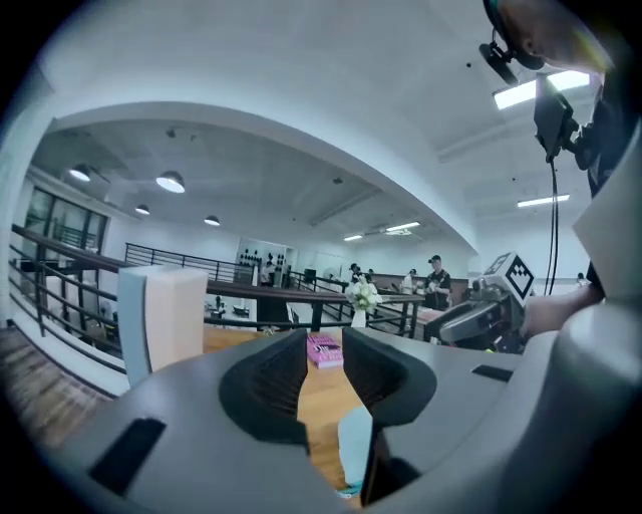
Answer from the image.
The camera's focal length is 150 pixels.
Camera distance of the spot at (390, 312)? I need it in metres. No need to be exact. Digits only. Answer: 1.93
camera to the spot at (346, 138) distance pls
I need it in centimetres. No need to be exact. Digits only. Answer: 114
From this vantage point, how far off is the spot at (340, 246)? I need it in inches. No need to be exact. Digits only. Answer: 221
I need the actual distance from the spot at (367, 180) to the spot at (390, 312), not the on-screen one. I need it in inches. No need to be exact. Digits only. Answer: 68
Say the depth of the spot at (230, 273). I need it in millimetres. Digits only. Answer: 4977
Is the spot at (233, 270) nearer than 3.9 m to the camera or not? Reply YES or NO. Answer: NO.
